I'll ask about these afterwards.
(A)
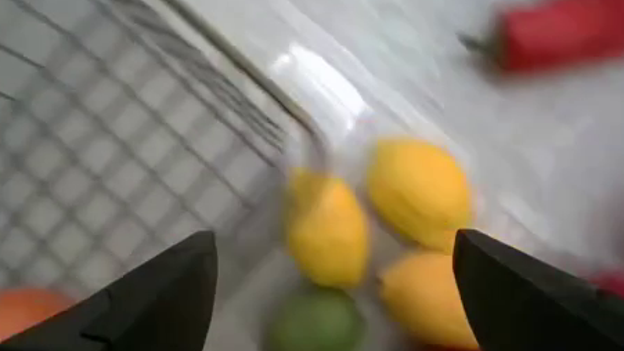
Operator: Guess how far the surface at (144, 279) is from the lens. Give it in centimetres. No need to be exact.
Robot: 8 cm
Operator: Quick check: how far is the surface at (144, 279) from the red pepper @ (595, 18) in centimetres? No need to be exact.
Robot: 28 cm
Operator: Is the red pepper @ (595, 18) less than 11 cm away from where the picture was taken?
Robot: no
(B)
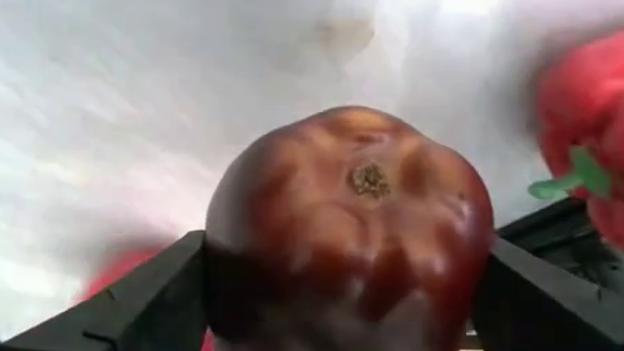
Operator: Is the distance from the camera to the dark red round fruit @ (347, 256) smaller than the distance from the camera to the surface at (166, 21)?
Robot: yes
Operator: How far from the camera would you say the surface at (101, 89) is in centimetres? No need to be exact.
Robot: 15 cm
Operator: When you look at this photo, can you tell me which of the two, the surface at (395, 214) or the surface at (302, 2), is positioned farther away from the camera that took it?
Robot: the surface at (302, 2)
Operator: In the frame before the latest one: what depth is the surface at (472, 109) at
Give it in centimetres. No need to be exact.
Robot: 28 cm
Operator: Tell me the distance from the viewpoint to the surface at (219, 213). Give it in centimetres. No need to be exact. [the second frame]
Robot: 9 cm
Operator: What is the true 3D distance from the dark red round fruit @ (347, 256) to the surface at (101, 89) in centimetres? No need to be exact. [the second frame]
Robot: 12 cm
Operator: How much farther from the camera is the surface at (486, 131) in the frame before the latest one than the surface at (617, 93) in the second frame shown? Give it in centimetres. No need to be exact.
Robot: 14 cm
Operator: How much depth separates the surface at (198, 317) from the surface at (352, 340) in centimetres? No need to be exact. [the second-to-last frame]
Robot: 15 cm
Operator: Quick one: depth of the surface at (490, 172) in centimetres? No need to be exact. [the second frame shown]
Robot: 21 cm
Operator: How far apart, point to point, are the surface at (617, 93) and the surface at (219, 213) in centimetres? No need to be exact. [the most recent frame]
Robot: 12 cm
